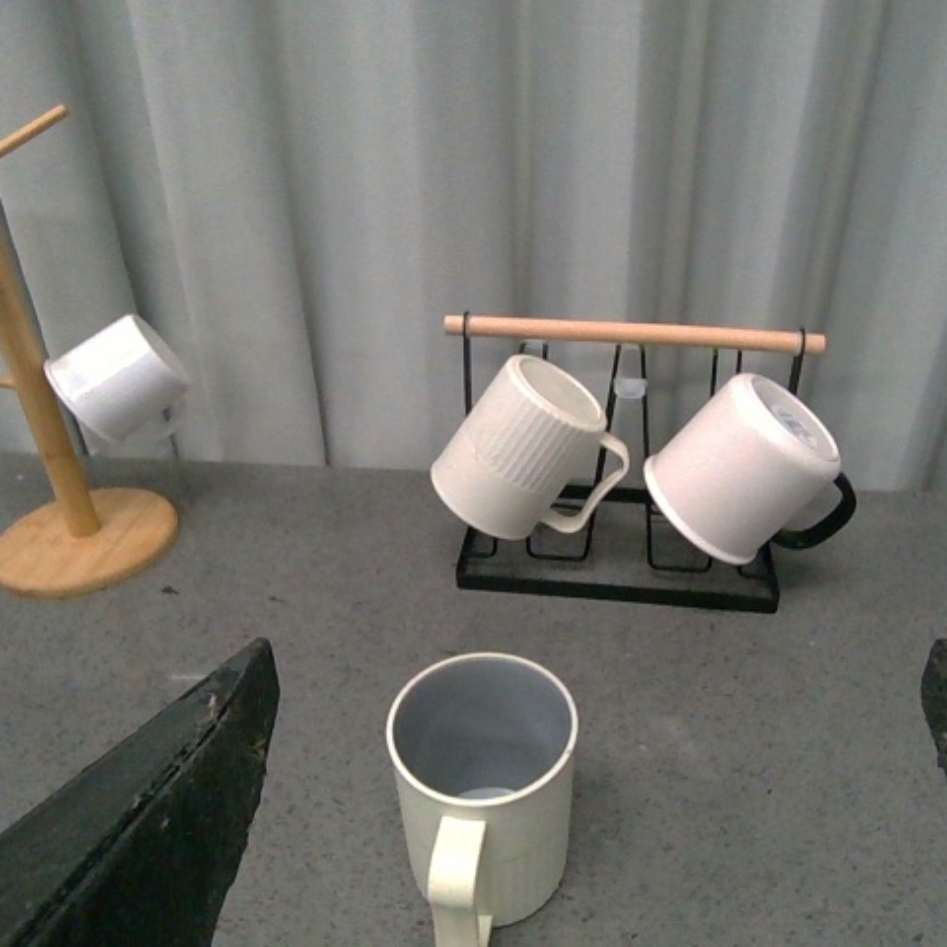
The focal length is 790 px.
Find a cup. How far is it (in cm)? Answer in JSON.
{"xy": [484, 784], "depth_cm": 41.5}
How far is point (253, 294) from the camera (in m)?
0.624
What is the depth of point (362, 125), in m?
0.565
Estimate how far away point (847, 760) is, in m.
0.432
